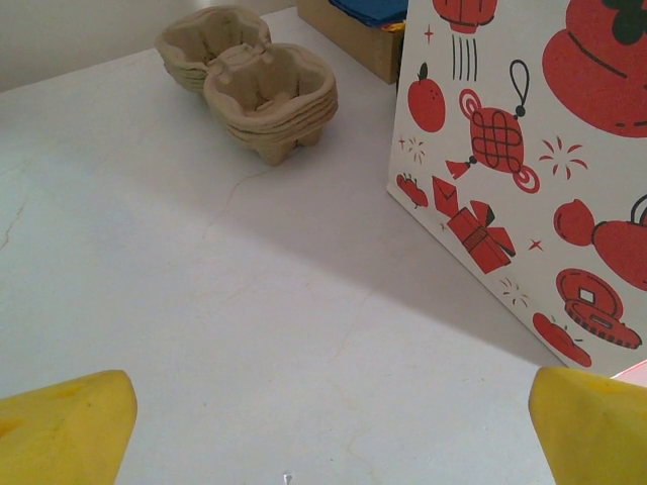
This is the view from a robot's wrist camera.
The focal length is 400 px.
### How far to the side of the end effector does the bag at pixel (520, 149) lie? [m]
right by 0.097 metres

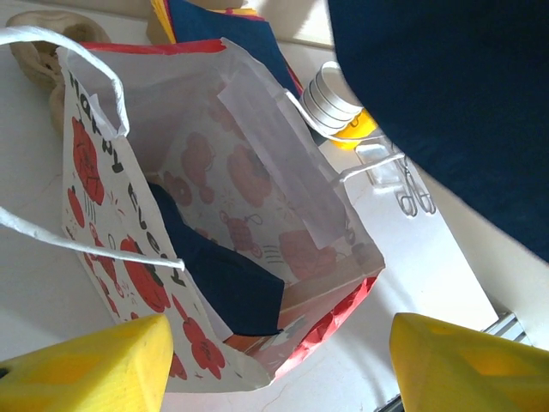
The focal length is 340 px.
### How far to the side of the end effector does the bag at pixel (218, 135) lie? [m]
left by 0.055 metres

